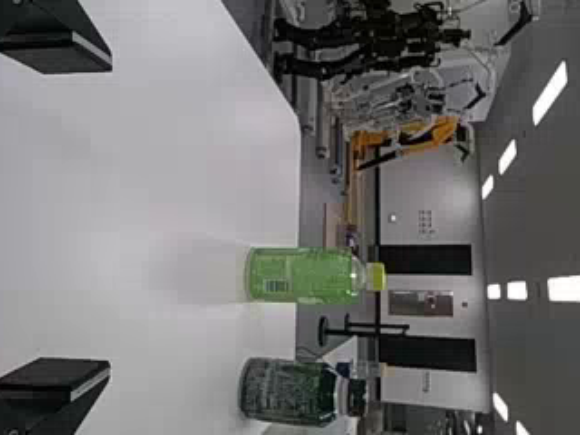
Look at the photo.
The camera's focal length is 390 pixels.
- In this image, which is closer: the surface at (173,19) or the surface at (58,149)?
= surface at (58,149)
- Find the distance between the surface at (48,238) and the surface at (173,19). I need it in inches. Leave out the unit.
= 8.3
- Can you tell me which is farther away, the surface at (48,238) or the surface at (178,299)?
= surface at (178,299)
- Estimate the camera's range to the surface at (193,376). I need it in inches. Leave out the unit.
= 13.3
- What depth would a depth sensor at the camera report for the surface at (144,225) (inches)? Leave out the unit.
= 11.0
